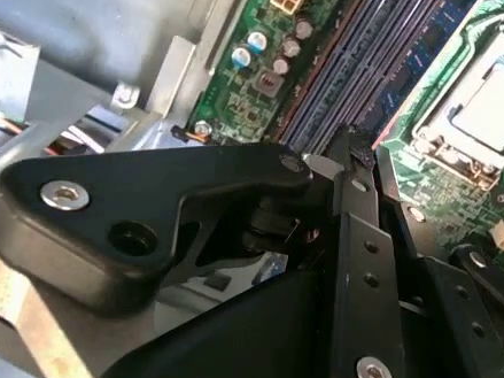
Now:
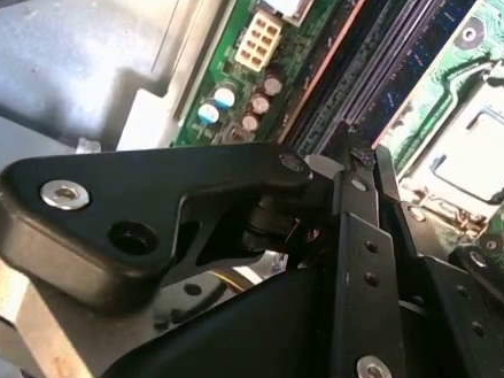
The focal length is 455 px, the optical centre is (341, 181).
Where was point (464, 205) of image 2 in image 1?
[477, 155]
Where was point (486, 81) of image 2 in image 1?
[502, 31]
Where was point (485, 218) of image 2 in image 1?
[497, 170]
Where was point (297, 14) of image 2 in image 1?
out of view
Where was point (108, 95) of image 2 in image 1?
[143, 44]
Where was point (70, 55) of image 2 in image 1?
[110, 4]
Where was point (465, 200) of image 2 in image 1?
[479, 150]
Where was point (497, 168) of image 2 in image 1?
out of view
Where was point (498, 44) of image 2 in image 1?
out of view
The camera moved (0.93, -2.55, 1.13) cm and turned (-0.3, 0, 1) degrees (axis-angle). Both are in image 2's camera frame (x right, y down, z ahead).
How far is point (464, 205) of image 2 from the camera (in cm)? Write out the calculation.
Match in image 1: (477, 155)
Lens distortion: small
Without the rotation = (477, 155) rotated by (0.3, 0, -1) degrees = (477, 150)
Disparity in y = 150 - 205 = -55 px
Pixels from centre = 150 - 181 = -31 px
Depth = (focal length * move down - pixels from centre * move ahead) / disparity = (455 * (-2.55) - (-31) * 1.13) / (-55) = (-1160.25 - (-35.03)) / (-55) = -1125.22 / (-55) = 20.5 cm
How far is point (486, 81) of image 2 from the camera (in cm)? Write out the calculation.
Match in image 1: (502, 31)
Lens distortion: small
Without the rotation = (502, 31) rotated by (0.3, 0, -1) degrees = (500, 26)
Disparity in y = 26 - 81 = -55 px
Pixels from centre = 26 - 181 = -155 px
Depth = (focal length * move down - pixels from centre * move ahead) / disparity = (455 * (-2.55) - (-155) * 1.13) / (-55) = (-1160.25 - (-175.15)) / (-55) = -985.1 / (-55) = 17.9 cm
